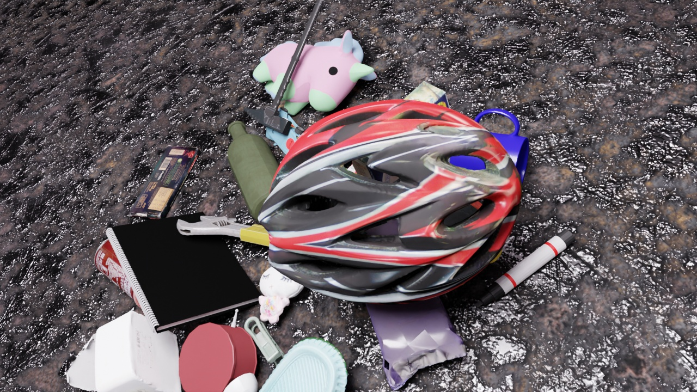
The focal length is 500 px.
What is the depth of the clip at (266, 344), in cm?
65.1
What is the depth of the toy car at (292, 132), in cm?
83.7
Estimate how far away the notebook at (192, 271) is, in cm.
71.4
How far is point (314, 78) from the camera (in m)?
0.816
